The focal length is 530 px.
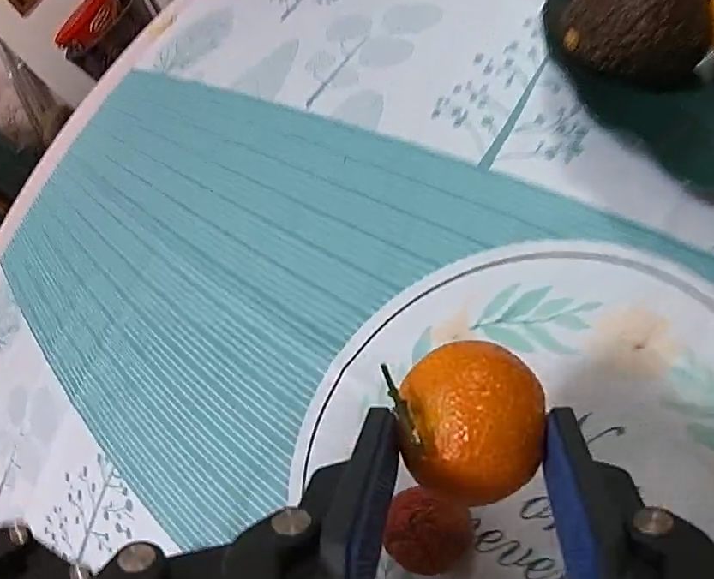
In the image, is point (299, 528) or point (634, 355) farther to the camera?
point (634, 355)

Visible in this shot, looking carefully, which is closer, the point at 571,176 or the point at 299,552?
the point at 299,552

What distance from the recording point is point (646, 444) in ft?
0.52

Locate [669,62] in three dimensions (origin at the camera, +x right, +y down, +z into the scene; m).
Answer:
(0.128, -0.099, 0.179)

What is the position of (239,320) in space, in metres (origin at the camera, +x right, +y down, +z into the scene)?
(-0.059, 0.015, 0.258)

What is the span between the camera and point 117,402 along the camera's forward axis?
0.28m

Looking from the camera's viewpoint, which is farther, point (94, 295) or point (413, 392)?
point (94, 295)

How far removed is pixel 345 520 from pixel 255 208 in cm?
22.5

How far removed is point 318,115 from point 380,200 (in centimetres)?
8.4

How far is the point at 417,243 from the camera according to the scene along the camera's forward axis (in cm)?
23.1

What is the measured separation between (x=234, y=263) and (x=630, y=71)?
8.53 inches

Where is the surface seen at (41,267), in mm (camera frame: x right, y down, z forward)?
(-266, -17, 380)

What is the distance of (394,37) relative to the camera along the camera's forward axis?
0.30 meters

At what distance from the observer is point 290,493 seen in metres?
0.21

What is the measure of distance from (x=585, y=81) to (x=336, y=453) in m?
0.19

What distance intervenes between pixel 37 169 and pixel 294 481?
460mm

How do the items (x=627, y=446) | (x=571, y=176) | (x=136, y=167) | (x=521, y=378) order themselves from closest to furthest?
(x=521, y=378) → (x=627, y=446) → (x=571, y=176) → (x=136, y=167)

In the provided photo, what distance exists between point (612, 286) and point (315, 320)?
0.13 m

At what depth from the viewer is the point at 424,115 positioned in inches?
10.35

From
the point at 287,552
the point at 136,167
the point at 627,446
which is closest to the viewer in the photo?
the point at 287,552

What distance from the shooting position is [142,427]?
260 millimetres

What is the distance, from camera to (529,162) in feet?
0.74

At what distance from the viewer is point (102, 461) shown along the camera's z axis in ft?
0.87
